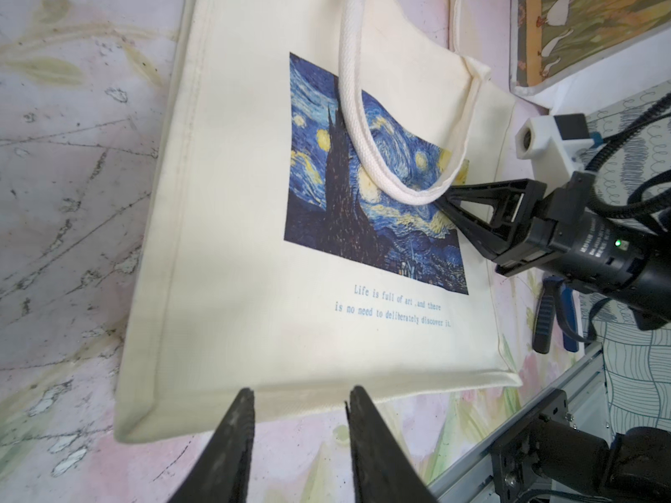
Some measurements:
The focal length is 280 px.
Aligning the claw with the canvas bag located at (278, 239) in the tool frame takes 1.5 centimeters left and 0.9 centimeters up.
The forward offset of the canvas bag from the gripper's fingertips along the gripper's axis is 10.0 centimeters.
